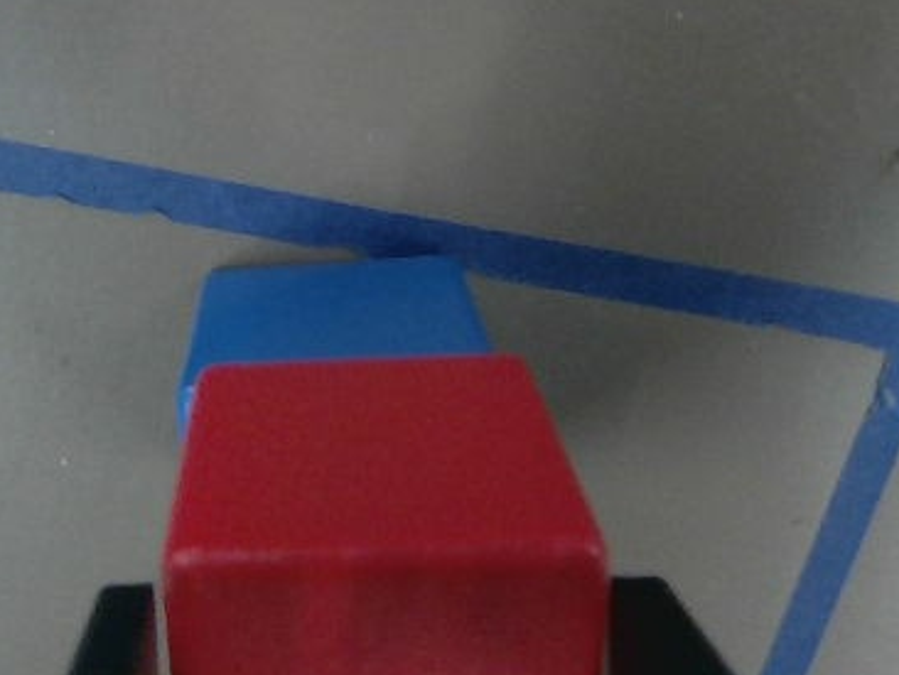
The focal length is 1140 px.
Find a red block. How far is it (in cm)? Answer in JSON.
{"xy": [384, 558], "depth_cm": 12.4}
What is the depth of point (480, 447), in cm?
14.3
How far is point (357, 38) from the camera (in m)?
0.20
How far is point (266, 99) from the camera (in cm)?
20.8
